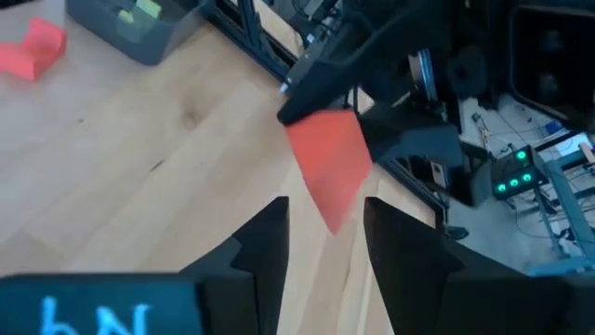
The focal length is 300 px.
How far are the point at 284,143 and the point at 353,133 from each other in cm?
35.4

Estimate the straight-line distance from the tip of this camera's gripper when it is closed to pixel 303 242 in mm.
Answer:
310

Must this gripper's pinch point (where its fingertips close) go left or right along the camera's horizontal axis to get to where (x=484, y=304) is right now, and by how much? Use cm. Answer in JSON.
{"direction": "right", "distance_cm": 2.0}

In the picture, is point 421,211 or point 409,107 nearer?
point 409,107

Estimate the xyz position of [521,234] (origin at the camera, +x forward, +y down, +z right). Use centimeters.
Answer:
(293.4, 65.7, 220.3)

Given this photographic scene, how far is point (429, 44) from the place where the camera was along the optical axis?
13.2 cm

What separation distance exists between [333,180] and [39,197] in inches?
10.91

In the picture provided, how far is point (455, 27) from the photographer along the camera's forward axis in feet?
0.46

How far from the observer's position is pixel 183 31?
407mm

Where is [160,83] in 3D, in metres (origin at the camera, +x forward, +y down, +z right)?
(0.395, -0.111, -0.177)

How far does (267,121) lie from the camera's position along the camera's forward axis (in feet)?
1.58

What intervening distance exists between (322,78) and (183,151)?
273 millimetres

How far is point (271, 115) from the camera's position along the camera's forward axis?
19.42 inches

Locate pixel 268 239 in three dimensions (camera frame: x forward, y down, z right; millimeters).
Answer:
(76, 18, -7)

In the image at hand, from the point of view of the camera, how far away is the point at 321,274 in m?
0.40

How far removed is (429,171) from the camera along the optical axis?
0.21 m

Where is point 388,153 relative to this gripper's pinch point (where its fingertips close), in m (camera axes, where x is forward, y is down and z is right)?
(0.050, -0.026, 0.038)

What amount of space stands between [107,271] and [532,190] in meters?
3.98

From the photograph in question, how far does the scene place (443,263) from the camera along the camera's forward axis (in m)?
0.06

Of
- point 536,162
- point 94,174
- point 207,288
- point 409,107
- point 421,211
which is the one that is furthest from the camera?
point 536,162

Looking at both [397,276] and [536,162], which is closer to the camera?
[397,276]

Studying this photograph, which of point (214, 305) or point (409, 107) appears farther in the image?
point (409, 107)

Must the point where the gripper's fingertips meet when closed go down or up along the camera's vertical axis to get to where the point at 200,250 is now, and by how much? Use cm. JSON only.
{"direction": "down", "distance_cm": 7.0}

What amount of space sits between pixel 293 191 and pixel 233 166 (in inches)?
3.75

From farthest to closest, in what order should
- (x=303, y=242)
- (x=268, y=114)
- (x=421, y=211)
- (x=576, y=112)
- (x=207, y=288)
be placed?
1. (x=421, y=211)
2. (x=268, y=114)
3. (x=303, y=242)
4. (x=576, y=112)
5. (x=207, y=288)

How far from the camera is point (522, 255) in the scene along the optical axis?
8.863 ft

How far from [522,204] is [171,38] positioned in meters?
3.95
